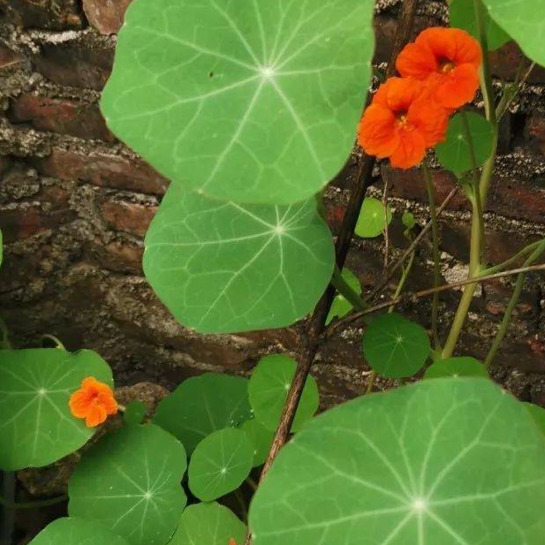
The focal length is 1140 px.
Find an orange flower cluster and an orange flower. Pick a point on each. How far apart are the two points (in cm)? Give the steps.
Orange flower cluster: pixel (420, 95), depth ≈ 47.9 cm
Orange flower: pixel (402, 123), depth ≈ 48.8 cm
Gap in the image plane ≈ 1.2 cm
Depth gap = 48.8 - 47.9 = 0.9 cm
Distance = sqrt(gap in the image plane^2 + depth gap^2) = sqrt(1.2^2 + 0.9^2) = 1.5 cm
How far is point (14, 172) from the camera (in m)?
0.865
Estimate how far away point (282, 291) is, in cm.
53.4
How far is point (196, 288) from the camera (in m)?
0.543
